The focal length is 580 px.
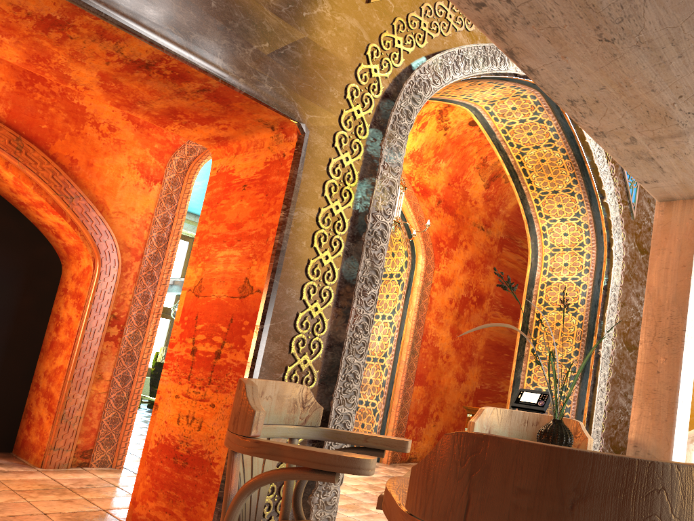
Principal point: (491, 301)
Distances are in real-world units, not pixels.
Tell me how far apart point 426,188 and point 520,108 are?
3069mm

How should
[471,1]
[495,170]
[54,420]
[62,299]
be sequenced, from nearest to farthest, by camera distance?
1. [471,1]
2. [54,420]
3. [62,299]
4. [495,170]

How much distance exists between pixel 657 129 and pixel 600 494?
2.00 m

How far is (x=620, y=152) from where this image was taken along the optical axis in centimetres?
280

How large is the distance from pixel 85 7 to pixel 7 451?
16.4 feet

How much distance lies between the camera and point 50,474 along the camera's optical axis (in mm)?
5071

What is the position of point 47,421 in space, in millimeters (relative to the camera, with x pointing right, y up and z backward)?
(-4046, -1109, -5353)

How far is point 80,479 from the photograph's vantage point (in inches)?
199

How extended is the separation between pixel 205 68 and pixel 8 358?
4.43m

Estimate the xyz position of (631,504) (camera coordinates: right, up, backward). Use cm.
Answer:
(24, -32, -91)

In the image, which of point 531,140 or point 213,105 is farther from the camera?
point 531,140

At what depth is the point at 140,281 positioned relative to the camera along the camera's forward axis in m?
5.84

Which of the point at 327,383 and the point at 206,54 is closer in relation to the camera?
the point at 206,54

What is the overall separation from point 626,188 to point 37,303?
6.71 m

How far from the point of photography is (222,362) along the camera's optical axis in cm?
361

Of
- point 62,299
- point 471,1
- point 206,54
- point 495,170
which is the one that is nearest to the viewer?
point 471,1

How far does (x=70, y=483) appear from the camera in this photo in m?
4.87

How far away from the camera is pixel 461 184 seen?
963 cm

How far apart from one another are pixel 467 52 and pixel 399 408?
18.0ft

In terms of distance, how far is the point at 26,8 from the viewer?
108 inches

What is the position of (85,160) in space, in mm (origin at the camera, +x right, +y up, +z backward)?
(-3801, 1331, -5437)

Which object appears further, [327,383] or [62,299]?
[62,299]

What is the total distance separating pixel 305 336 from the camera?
12.1 ft
